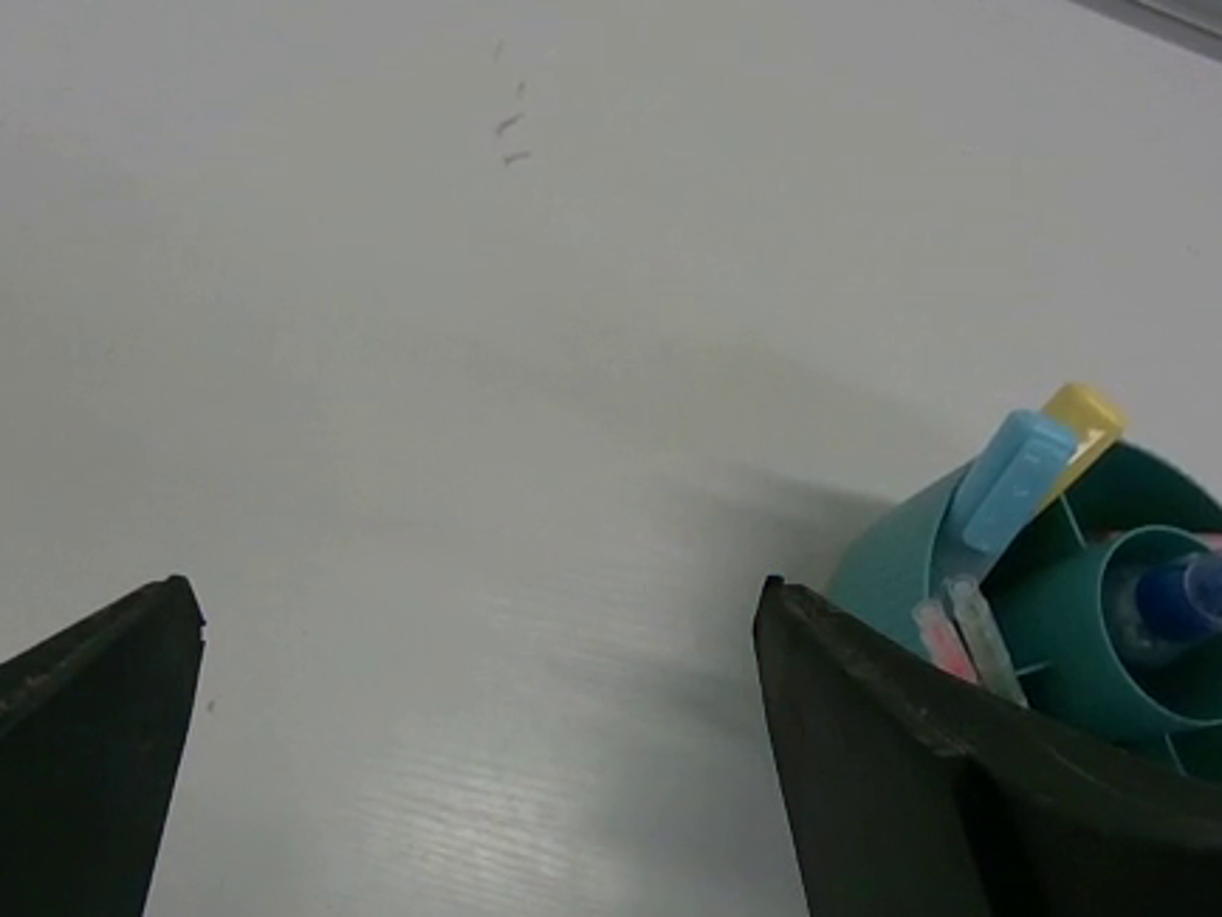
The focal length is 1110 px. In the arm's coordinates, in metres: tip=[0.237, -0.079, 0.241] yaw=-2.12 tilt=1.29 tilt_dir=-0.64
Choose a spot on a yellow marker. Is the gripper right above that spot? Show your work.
Yellow marker: at (1082, 407)
Spot straight below the gripper: (289, 809)
Gap right in the image ~ 0.222 m
Gap up in the image ~ 0.111 m
Image right, in the arm's axes = (cos(yaw), sin(yaw)) = (cos(-2.12), sin(-2.12)) = (-0.522, -0.853)
Image up, in the arm's axes = (-sin(yaw), cos(yaw)) = (0.853, -0.522)
Move = gap right * image right + gap up * image up = 0.222 * (-0.522, -0.853) + 0.111 * (0.853, -0.522) = (-0.021, -0.247) m
New position = tip + move = (0.237, -0.079) + (-0.021, -0.247) = (0.216, -0.326) m
Distance to move = sqrt((-0.021)**2 + (-0.247)**2) = 0.248 m
Lined up (within 0.02 m)? 0.248 >= 0.02, so no
